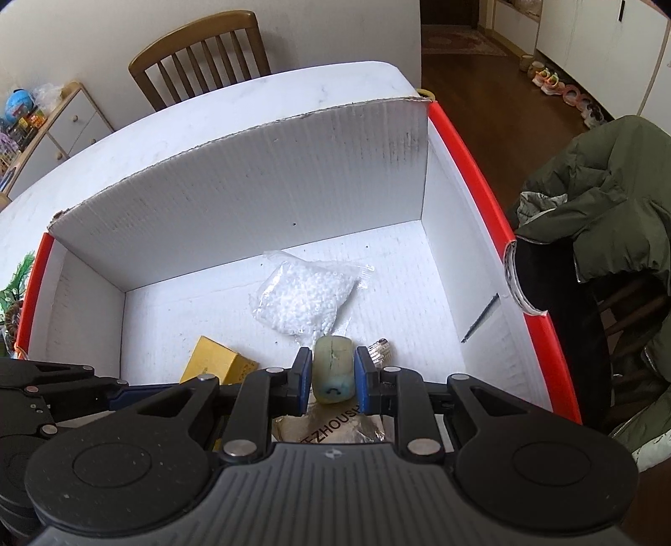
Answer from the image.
Q1. Distance of point 556,289 from camera < 200 mm?
1. Yes
2. No
A1. 2.

Q2. What is the distance between point 517,108 and point 176,327, measured point to point?
1. 5138 mm
2. 8421 mm
3. 3134 mm
4. 1912 mm
A2. 4.

Q3. what's the real distance point 519,67 to point 345,167
1. 8331 mm
2. 1242 mm
3. 2342 mm
4. 4417 mm
A3. 3.

Q4. How far does point 573,127 lie from the point of view of this shot?
1. 1247 mm
2. 504 mm
3. 1961 mm
4. 792 mm
A4. 1.

Q5. Work out which of point 519,67 and point 345,167 is closer to the camera.
1. point 519,67
2. point 345,167
A5. 2.

Q6. whether point 176,327 is farther from the viewer than point 517,108
1. No
2. Yes
A6. 1.

